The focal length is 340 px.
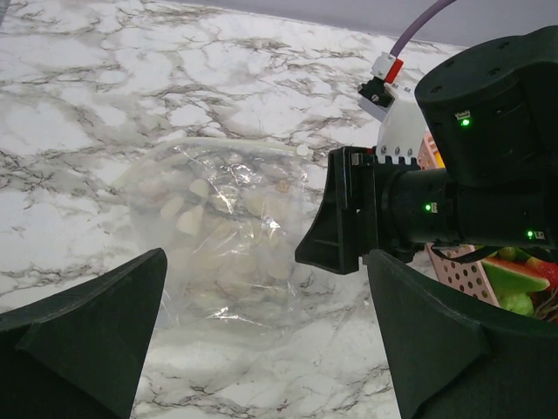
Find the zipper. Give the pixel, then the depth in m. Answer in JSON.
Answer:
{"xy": [245, 147], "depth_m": 0.488}

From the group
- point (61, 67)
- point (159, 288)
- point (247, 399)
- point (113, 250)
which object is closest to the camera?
point (159, 288)

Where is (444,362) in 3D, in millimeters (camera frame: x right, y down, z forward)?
(39, 36, 81)

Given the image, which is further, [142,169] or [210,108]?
[210,108]

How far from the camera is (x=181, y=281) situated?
1.267 ft

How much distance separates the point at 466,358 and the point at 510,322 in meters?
0.01

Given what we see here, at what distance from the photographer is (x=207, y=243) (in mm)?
413

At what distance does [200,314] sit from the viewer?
0.38 meters

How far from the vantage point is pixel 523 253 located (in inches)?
16.51

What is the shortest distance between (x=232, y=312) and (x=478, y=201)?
10.83 inches

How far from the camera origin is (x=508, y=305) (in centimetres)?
38.0

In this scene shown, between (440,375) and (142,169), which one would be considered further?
(142,169)

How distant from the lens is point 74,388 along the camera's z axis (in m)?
0.08

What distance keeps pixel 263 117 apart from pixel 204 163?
0.411 ft

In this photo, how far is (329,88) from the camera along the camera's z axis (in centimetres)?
58.2

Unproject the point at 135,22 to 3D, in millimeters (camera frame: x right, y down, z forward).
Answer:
(-238, -311, 550)

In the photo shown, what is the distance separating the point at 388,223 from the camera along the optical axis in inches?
10.30

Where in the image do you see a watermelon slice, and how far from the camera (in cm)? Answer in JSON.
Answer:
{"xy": [514, 276], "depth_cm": 35.8}

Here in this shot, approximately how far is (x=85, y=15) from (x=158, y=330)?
503 millimetres

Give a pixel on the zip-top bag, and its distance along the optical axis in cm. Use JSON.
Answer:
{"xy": [219, 236], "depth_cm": 42.0}
